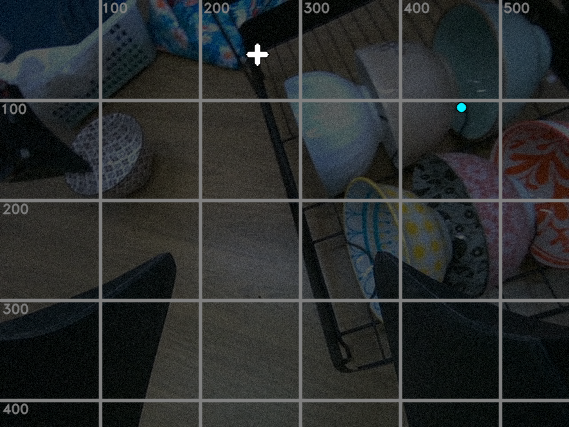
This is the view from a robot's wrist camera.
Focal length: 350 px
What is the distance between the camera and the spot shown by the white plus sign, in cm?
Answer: 46.0 centimeters.
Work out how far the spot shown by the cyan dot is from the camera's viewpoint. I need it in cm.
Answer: 34.6 centimeters.
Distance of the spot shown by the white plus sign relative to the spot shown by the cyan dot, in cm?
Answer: 26.4 centimeters.
